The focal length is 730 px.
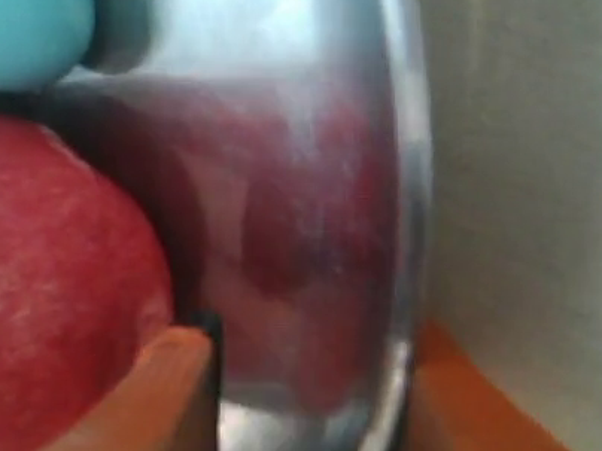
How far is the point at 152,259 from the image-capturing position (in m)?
0.13

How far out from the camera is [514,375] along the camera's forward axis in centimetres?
12.4

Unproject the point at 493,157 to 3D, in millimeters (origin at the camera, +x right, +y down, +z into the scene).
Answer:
(31, -11, 117)

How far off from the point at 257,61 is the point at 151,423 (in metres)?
0.06

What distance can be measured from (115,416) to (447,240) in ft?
0.22

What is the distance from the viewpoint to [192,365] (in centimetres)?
9.2

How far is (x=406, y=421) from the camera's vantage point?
8.5 cm

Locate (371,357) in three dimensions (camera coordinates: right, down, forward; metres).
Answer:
(0.009, 0.018, 0.099)

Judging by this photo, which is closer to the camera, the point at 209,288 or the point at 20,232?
the point at 20,232

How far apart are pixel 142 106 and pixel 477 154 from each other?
6.1 centimetres

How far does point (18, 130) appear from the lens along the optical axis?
12.5 cm

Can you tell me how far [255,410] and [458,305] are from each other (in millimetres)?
53

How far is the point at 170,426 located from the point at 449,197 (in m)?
0.06

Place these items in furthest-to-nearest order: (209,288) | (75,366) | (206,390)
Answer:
1. (209,288)
2. (75,366)
3. (206,390)

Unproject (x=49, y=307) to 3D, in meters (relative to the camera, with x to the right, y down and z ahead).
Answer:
(-0.037, 0.012, 0.112)

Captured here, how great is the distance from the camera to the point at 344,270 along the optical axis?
111 mm

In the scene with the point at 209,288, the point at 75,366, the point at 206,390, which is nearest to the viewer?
the point at 206,390

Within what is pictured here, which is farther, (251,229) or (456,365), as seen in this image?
(251,229)

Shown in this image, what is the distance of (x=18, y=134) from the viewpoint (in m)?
0.12

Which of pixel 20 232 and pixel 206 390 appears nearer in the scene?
pixel 206 390

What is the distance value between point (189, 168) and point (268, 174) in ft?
0.07

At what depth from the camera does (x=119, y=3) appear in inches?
5.15

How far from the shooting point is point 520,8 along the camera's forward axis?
0.357 feet
